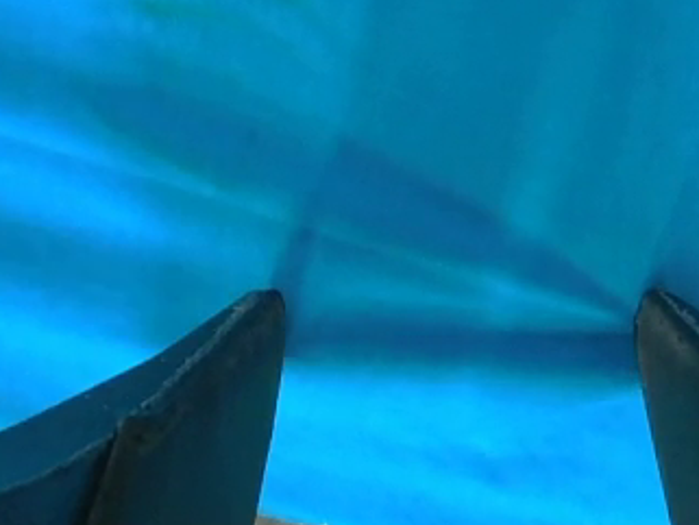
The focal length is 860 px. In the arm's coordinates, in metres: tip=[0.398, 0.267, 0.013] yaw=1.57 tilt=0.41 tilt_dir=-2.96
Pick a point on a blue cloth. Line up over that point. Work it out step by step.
Blue cloth: at (456, 7)
Going straight down, the gripper lands at: (458, 312)
Error right in the image ≈ 0.001 m
Error up in the image ≈ 0.054 m
Image right, in the arm's axes = (cos(yaw), sin(yaw)) = (cos(1.57), sin(1.57)) = (0.001, 1.000)
Image up, in the arm's axes = (-sin(yaw), cos(yaw)) = (-1.000, 0.001)
Move = error right * image right + error up * image up = 0.001 * (0.001, 1.000) + 0.054 * (-1.000, 0.001) = (-0.054, 0.001) m
Goal = tip + move = (0.398, 0.267) + (-0.054, 0.001) = (0.344, 0.268) m
Distance to move = sqrt((-0.054)^2 + 0.001^2) = 0.054 m
Lined up already (within 0.02 m)? 0.054 >= 0.02, so no
